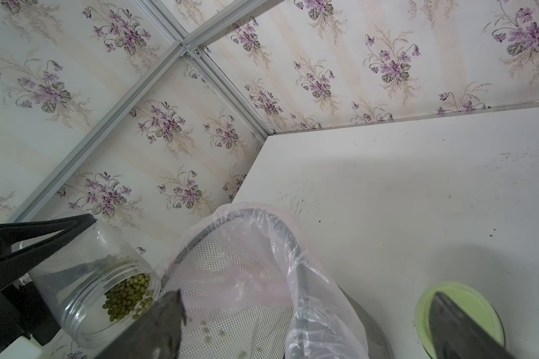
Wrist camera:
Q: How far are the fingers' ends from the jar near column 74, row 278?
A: ~0.239 meters
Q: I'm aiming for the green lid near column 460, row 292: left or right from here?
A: right
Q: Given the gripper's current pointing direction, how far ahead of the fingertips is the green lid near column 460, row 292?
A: ~0.136 meters
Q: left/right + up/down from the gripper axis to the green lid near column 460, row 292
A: right: 0.172 meters, down: 0.166 meters
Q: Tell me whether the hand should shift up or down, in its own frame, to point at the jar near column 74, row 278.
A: down
